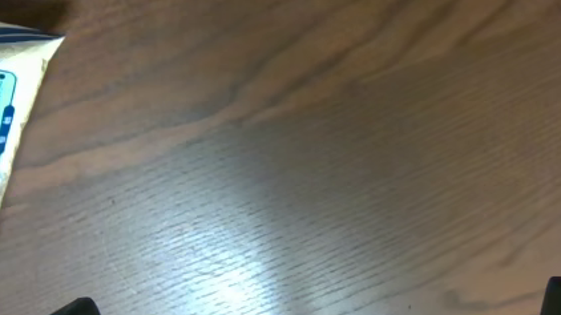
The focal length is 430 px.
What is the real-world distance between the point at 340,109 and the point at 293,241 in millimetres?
96

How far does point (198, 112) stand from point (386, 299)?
196 millimetres

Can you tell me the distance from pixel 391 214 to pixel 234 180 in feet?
0.370

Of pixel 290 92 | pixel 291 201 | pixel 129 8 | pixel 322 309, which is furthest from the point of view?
pixel 322 309

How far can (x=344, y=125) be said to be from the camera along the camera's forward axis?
0.277 metres

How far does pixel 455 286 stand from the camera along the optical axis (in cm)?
32.6

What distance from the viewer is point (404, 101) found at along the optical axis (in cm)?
27.7

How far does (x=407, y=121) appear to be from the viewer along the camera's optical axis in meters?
0.281

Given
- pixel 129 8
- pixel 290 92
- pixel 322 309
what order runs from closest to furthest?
pixel 129 8
pixel 290 92
pixel 322 309

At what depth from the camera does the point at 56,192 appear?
26.9cm

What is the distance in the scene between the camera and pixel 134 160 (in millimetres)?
268

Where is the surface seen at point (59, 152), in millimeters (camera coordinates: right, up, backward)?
(-129, 3, -262)

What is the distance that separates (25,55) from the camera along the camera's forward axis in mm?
221

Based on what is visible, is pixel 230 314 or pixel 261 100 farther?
pixel 230 314

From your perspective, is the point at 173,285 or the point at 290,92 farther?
the point at 173,285

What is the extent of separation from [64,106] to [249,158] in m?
0.110

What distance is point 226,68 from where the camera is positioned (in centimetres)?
25.9

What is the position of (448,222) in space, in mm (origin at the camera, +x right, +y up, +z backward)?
(124, -48, -308)

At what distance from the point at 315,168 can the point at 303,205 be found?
0.027 metres

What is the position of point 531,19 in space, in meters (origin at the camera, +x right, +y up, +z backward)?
(0.163, 0.090, -0.271)

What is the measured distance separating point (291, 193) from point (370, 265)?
0.274 ft

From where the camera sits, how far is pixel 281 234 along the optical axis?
0.295 meters
